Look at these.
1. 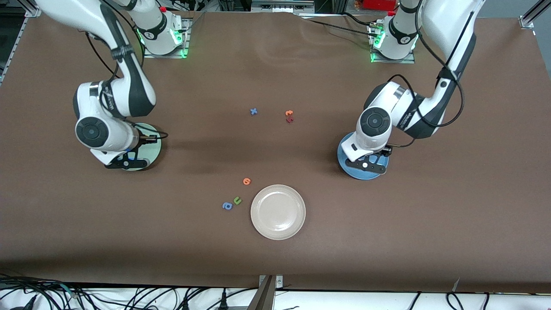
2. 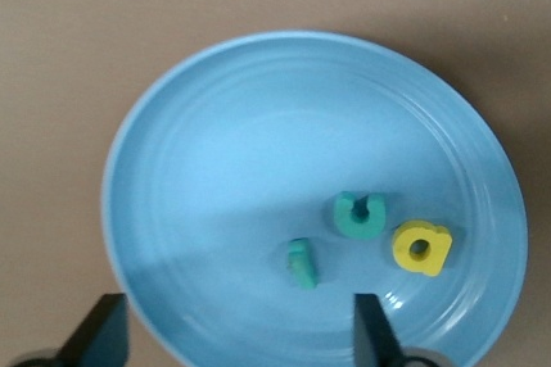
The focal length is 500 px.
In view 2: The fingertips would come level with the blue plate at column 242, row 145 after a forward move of 84mm.
